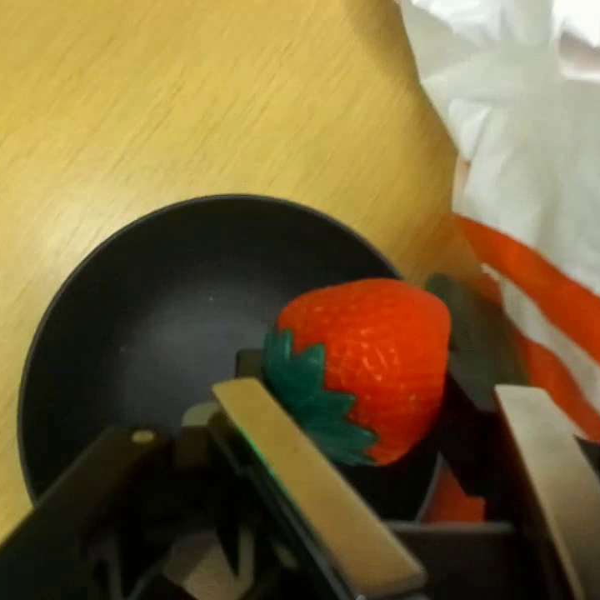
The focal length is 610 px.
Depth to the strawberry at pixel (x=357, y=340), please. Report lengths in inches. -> Approx. 5.5 in.
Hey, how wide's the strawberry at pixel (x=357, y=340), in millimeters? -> Approx. 43 mm.
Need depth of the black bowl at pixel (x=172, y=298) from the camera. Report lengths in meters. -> Approx. 0.292 m.
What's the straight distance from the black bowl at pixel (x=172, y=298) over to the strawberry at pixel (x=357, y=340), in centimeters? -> Approx. 16.2 cm.
